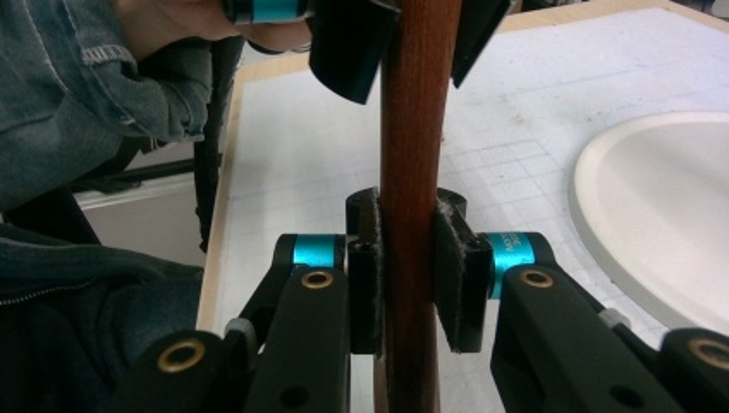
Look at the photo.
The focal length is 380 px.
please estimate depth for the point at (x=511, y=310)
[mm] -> It's roughly 66 mm from the lens.
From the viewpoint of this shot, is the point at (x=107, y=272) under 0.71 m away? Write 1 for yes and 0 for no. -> 1
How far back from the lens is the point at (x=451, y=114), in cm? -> The point at (x=451, y=114) sits about 33.0 cm away.
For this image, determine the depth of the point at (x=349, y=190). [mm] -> Roughly 274 mm from the viewpoint.
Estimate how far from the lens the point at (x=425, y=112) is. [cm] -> 7.7 cm from the camera.
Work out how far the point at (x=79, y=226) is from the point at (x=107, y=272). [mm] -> Around 87 mm.
